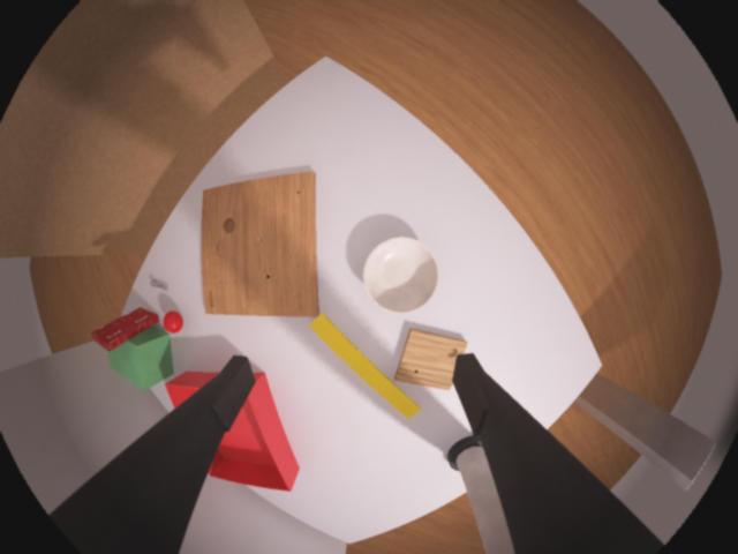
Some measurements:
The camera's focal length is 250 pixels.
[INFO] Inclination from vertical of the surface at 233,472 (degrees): 0 deg
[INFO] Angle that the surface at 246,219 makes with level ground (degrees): 0 deg
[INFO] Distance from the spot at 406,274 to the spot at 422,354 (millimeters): 124mm
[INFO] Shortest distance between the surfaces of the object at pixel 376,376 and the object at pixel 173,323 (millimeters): 255mm
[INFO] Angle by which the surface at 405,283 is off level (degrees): 0 deg
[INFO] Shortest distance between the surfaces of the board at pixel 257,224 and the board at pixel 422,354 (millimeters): 138mm
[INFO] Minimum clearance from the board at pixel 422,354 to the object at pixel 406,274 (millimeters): 33mm
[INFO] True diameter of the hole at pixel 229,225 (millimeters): 25mm
